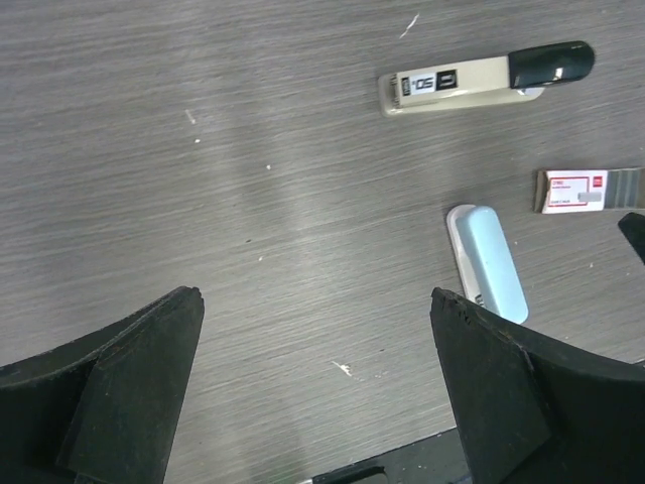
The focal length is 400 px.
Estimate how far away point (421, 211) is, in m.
0.34
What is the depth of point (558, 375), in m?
0.07
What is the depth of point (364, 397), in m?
0.36
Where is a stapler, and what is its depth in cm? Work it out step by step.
Pixel: (518, 76)
Edges: (380, 102), (594, 62)
Span in the image = √((594 - 380)² + (102 - 62)²) = 218 px
Actual span ≈ 15.4 cm
Distance from the camera = focal length × actual span / span in the image = 400 × 15.4 / 218 = 28.3 cm
